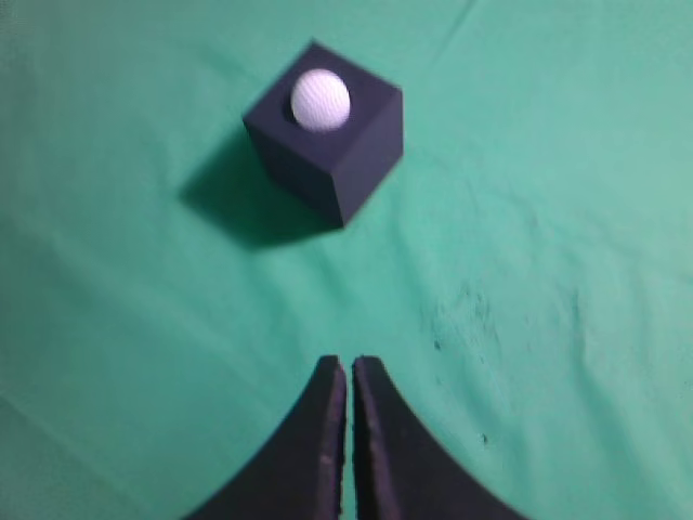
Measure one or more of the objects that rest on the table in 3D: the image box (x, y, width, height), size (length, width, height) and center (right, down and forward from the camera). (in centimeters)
black box: [243, 41, 160, 185]; [8.6, 8.3, 8.5]; [-1.3, -8.7, 39.8] cm

